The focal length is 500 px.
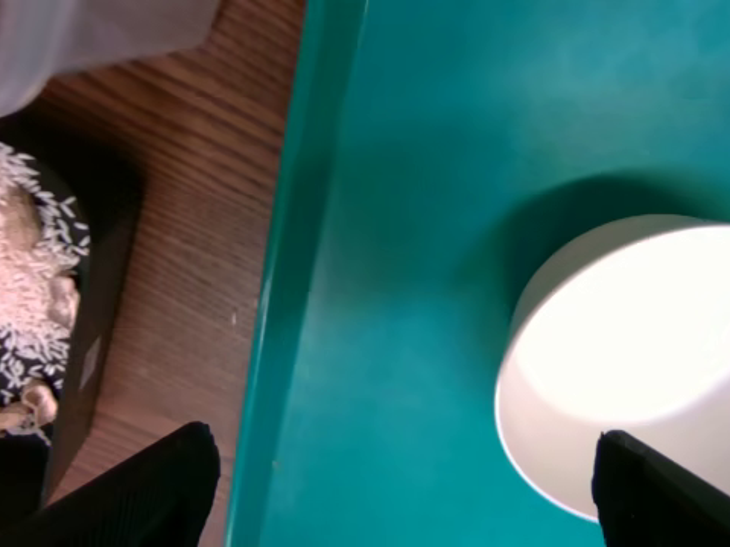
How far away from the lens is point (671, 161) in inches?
6.50

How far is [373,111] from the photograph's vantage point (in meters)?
0.17

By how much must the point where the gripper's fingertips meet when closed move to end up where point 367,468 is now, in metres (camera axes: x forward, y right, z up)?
(0.149, -0.006, -0.062)

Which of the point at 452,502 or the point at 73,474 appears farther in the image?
the point at 73,474

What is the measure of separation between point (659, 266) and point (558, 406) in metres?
0.07

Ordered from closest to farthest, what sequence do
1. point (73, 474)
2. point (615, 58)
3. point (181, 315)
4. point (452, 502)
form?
point (615, 58)
point (181, 315)
point (452, 502)
point (73, 474)

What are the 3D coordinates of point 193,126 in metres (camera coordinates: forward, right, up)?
(0.187, -0.062, 0.054)

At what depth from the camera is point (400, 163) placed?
17.9 centimetres

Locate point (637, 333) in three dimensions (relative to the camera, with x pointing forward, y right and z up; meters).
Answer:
(0.186, 0.108, -0.024)

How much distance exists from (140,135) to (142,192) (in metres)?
0.02

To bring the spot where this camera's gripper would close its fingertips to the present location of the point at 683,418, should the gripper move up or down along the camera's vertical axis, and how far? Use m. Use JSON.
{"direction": "down", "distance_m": 0.026}

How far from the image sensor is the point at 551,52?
157 mm

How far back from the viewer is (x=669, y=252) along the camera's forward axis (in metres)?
0.17

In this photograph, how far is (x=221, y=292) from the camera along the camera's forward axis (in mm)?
216

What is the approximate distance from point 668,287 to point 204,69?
0.612ft

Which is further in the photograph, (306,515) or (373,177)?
(306,515)

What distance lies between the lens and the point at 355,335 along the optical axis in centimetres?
21.2

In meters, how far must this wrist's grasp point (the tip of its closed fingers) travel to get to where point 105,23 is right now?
0.11

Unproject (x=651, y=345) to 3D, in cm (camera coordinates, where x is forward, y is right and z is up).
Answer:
(18.7, 11.4, -2.9)

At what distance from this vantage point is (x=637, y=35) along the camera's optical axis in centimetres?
15.1

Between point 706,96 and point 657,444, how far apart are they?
136mm

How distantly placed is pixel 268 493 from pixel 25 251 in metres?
0.16

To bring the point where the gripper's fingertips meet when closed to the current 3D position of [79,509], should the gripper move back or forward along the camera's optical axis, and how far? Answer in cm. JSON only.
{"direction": "back", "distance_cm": 3.1}

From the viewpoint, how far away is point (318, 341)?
216 millimetres

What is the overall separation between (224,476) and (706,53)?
10.99 inches

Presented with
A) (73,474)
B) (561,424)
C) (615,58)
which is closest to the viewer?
(615,58)

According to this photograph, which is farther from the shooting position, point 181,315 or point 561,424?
point 181,315
